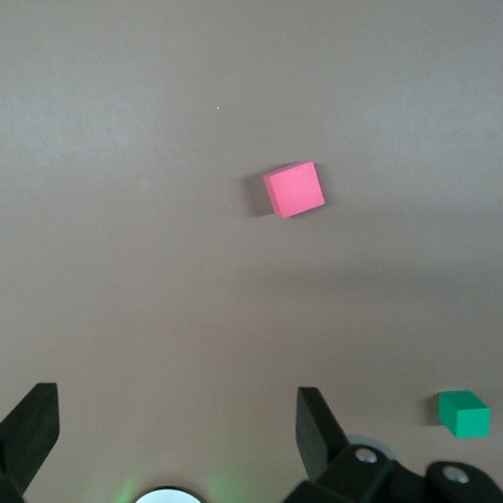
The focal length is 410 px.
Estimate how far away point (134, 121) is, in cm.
57.7
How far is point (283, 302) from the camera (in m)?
0.633
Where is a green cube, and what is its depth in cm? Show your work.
Location: (463, 414)
Endpoints: (463, 391), (463, 438)
Span in pixels = 438 - 391 = 47 px
True span ≈ 7.2 cm
Distance from the camera = focal length * true span / span in pixels = 410 * 7.2 / 47 = 62.8 cm
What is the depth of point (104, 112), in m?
0.575
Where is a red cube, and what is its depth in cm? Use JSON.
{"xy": [293, 189], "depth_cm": 53.8}
